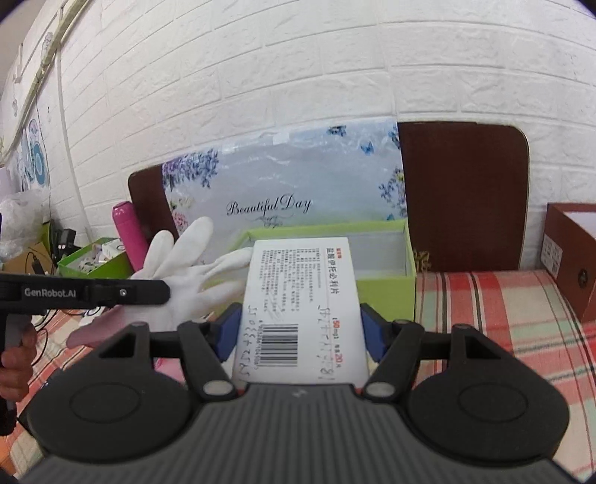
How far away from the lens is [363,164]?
401 millimetres

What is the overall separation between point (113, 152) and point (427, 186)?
0.765 m

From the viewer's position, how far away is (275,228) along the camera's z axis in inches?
18.79

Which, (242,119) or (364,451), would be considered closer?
(364,451)

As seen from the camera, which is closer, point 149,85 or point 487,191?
point 487,191

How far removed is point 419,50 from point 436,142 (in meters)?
0.148

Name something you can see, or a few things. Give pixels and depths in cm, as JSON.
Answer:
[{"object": "green box", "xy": [384, 289], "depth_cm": 28.9}, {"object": "carton", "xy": [302, 309], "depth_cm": 13.2}]

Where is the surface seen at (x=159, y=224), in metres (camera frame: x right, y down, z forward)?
(-0.343, -0.043, 0.619)

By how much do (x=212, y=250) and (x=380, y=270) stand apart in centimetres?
35.4

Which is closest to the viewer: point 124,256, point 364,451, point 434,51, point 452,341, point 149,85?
point 364,451

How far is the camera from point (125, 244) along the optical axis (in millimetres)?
601

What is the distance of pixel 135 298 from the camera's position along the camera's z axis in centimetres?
14.3

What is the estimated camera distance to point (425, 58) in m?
0.316

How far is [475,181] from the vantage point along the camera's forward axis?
348 millimetres

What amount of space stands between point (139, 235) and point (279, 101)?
46.8 cm

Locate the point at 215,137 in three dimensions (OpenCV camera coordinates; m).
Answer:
(-0.161, -0.203, 0.494)

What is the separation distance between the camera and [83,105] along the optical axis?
23.24 inches

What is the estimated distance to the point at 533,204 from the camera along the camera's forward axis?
33.6 centimetres
